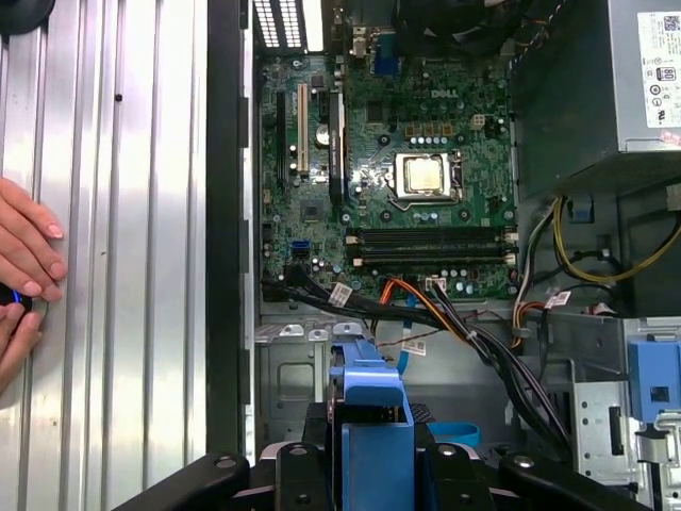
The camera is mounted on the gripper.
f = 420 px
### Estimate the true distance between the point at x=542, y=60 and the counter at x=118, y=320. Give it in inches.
Around 18.5 inches

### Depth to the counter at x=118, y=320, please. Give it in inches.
Around 16.6 inches

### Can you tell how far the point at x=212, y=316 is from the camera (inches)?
Around 9.6 inches

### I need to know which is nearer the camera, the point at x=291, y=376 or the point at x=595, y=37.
The point at x=595, y=37

